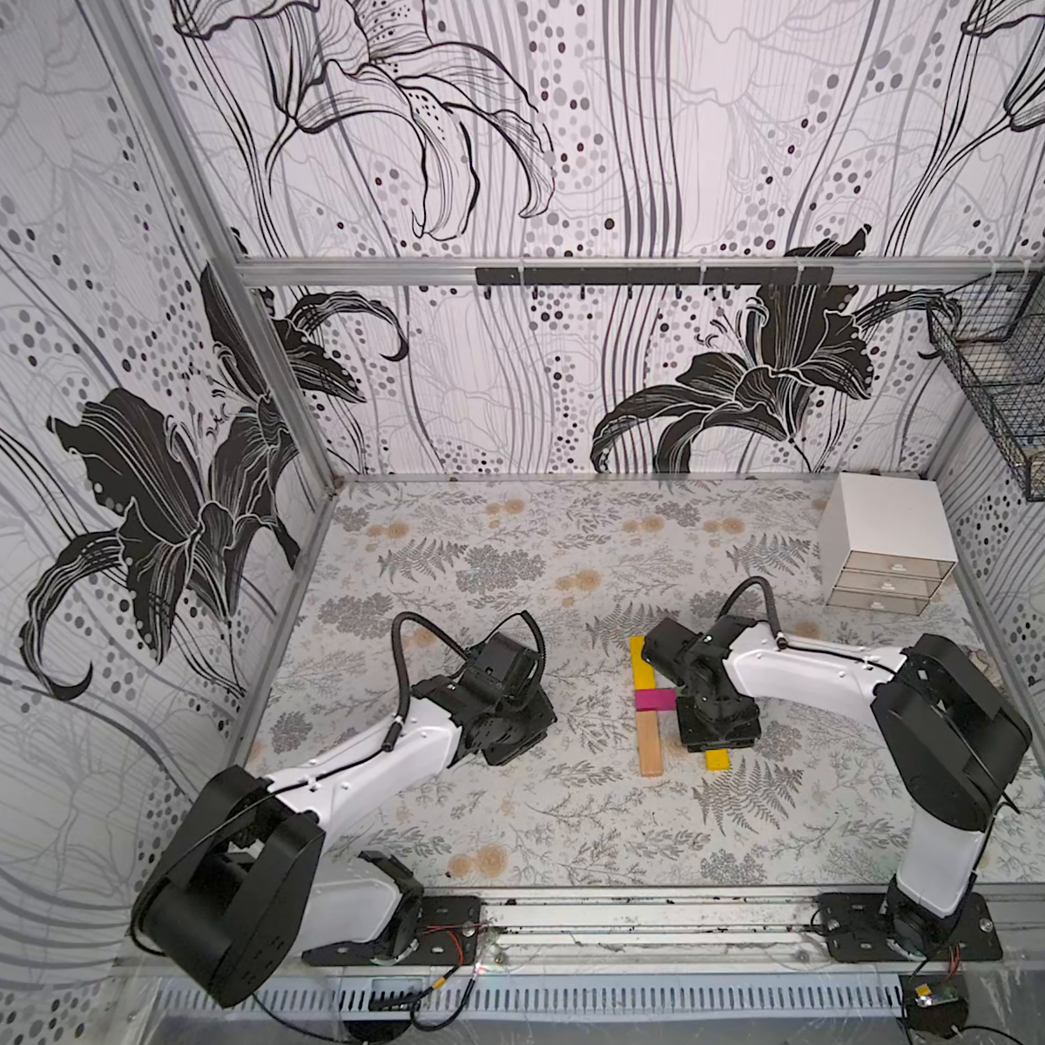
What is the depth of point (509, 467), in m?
1.27
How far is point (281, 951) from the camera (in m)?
0.45
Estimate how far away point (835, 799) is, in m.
0.85
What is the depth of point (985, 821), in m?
0.47
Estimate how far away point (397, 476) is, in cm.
126.8
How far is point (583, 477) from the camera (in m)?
1.27
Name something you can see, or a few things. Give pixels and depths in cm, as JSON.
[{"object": "white cable duct", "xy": [627, 994], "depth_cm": 71.5}, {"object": "white drawer box", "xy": [891, 553], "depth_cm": 92.2}]
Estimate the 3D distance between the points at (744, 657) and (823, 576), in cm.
50.4
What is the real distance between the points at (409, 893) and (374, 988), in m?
0.19
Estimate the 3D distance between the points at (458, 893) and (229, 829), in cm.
39.8
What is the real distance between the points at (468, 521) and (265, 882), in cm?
79.7
